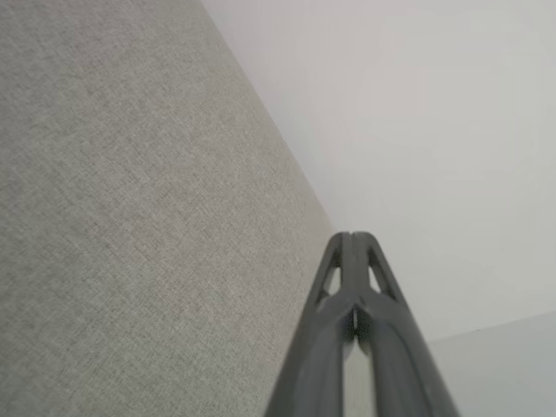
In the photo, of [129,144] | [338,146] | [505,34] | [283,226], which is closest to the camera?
[129,144]

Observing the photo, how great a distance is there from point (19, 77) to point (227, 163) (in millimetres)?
144

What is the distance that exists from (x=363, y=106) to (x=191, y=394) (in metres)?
0.48

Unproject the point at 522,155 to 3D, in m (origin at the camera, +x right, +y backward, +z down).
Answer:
(0.403, -0.570, -0.087)

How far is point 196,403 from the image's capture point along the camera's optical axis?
0.22 m

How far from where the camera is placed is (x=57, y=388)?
176 millimetres

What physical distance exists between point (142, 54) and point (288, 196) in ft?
0.59

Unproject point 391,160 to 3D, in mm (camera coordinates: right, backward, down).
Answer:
(192, -629, -83)

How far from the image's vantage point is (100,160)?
0.22 m

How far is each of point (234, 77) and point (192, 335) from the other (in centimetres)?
26.0

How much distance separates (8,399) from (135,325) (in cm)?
5.6

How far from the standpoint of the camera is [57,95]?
0.21 m

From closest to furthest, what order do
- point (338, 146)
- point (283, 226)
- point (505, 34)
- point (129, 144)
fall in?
point (129, 144), point (283, 226), point (505, 34), point (338, 146)

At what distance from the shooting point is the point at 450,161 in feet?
1.99

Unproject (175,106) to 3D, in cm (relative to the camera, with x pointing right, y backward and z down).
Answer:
(-7.2, -28.8, -7.3)

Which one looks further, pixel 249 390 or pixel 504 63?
pixel 504 63

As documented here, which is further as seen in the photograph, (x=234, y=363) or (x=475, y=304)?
(x=475, y=304)

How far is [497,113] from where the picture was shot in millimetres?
542

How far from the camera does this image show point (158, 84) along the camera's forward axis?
0.28m

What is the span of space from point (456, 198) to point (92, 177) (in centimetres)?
59.1

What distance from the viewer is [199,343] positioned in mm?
236

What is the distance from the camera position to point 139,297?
215 millimetres

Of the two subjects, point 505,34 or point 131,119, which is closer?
point 131,119
